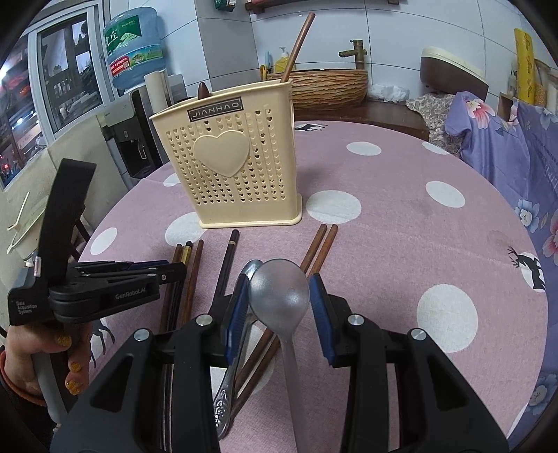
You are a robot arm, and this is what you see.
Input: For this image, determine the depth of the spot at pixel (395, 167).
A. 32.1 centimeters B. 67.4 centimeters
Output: A
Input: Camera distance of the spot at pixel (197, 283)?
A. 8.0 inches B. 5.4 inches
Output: A
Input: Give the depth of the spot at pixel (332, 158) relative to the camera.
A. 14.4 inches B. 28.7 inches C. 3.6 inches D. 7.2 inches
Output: A
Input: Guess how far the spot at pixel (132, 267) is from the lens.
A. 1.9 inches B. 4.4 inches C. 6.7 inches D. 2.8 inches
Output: C
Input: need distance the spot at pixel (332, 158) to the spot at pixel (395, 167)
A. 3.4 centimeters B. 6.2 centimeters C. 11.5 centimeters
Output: C
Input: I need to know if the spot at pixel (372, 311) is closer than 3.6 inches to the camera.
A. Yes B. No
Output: B
